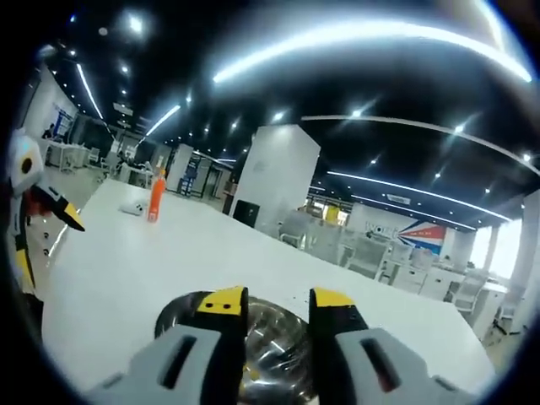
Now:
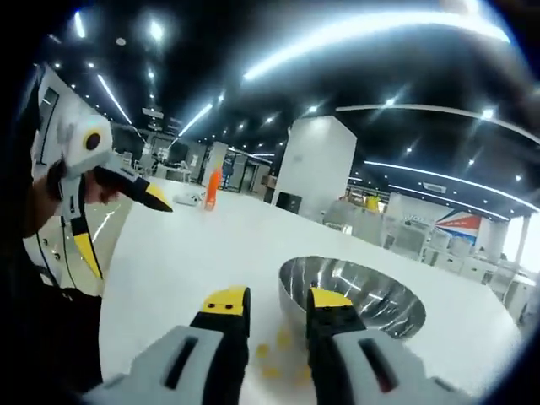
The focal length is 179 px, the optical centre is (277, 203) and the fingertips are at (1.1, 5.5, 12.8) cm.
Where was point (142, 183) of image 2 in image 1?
[62, 203]
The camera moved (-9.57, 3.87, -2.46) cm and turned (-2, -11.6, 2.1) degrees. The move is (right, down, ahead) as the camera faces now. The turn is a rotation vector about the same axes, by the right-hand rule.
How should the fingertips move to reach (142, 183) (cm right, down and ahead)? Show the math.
Match in image 1: (62, 203)
Lens distortion: too large to triangulate
Estimated depth ≈ 19.1 cm
Right of the camera ≈ -18.6 cm
Down from the camera ≈ -2.7 cm
From the fingertips = (right, down, depth) - fingertips = (-18.6, -2.7, 19.1) - (1.1, 5.5, 12.8) = (-19.7, -8.2, 6.3) cm
Would the fingertips close on that exact spot? no
